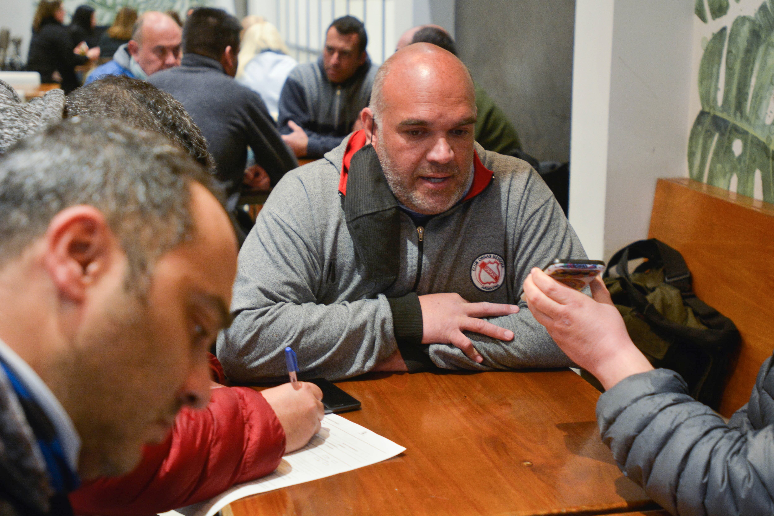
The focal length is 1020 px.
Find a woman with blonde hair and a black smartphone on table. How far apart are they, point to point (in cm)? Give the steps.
Woman with blonde hair: pixel (265, 63), depth: about 332.6 cm
Black smartphone on table: pixel (334, 397), depth: about 131.6 cm
Difference in the image plane: about 88.0 cm
Depth difference = 332.6 - 131.6 = 201.0 cm
Distance = sqrt(difference in the image plane^2 + depth difference^2) = sqrt(88.0^2 + 201.0^2) = 219.4 cm
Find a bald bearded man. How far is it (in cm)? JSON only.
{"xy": [400, 244], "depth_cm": 147.9}
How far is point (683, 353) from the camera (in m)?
1.818
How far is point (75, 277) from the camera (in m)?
0.813
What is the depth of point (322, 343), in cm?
136.9
